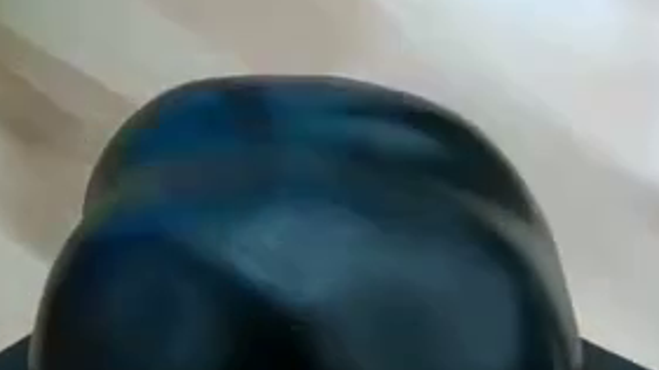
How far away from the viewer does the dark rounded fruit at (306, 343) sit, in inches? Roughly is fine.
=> 2 in, roughly.
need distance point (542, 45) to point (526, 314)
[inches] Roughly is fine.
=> My estimate is 8 in.
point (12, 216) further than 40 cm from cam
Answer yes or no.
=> no
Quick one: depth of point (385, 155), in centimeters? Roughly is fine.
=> I'd estimate 7 cm.
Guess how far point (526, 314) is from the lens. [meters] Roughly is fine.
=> Its depth is about 0.07 m.
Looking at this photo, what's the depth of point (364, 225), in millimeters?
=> Close to 61 mm.
